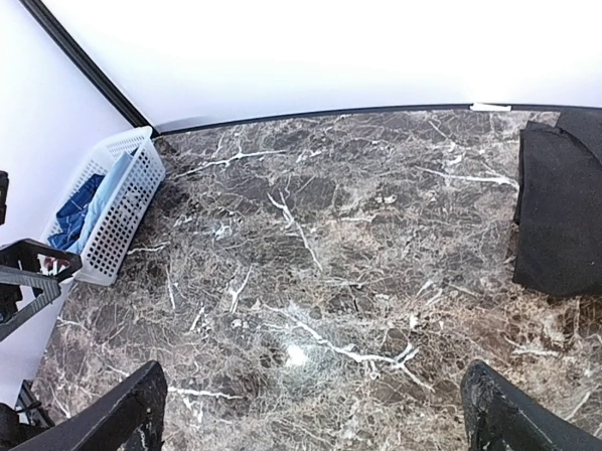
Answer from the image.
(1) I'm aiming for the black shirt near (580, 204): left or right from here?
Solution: right
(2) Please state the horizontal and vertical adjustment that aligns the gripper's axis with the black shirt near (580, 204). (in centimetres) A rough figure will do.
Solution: right: 25; down: 2
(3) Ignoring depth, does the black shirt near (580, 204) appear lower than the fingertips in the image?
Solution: no
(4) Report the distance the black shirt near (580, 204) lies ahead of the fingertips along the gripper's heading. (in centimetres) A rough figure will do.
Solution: 18
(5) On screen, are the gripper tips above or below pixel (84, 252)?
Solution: below
